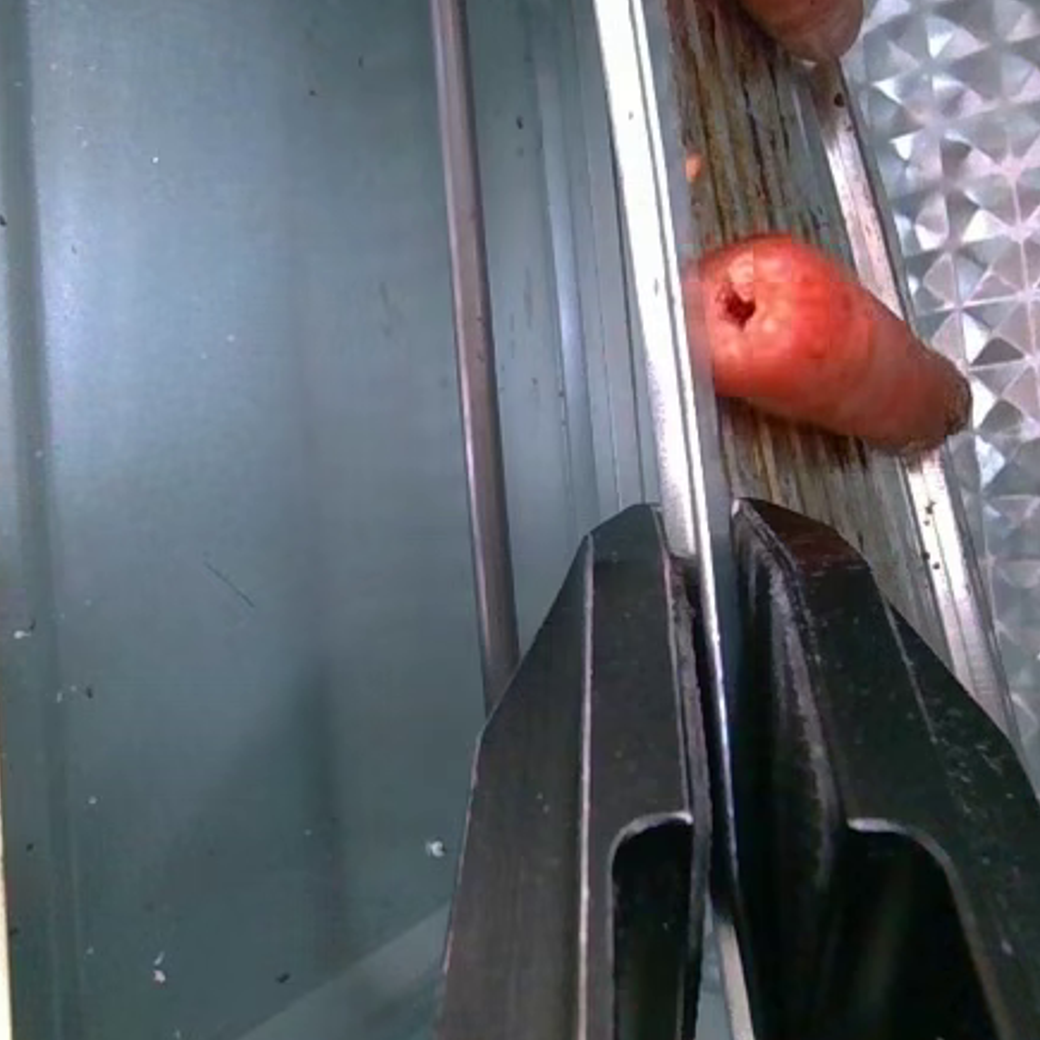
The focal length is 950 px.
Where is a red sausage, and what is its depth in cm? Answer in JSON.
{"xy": [809, 347], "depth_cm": 10.4}
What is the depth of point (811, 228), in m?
0.163
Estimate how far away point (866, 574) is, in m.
0.075
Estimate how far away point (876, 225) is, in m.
0.185
